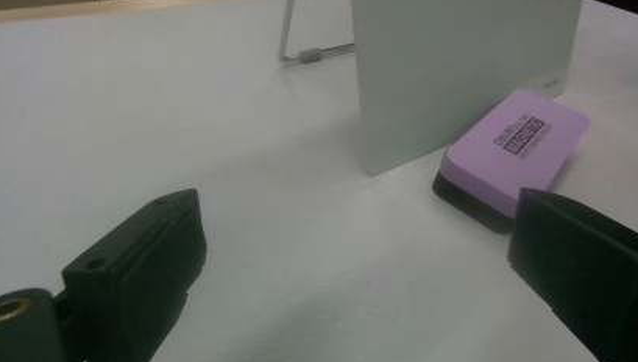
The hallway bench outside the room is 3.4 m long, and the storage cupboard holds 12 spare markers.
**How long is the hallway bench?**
The hallway bench is 3.4 m long.

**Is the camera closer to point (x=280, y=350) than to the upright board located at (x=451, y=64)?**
yes

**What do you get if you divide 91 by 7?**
Dividing 91 by 7 gives 13.

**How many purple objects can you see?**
Just one.

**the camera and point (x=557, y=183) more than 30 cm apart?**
no

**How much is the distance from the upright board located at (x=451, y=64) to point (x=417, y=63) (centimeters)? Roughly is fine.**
3

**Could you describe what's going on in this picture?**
Two dark gripper fingers reach in from the lower corners over a pale, whitish surface. Ahead of them, a purple magnetic eraser with a dark underside rests beside a pale upright panel. A thin metal wire piece can be seen behind the panel.

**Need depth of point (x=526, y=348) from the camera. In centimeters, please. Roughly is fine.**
14

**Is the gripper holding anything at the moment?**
No, there is nothing held between its two dark fingers.

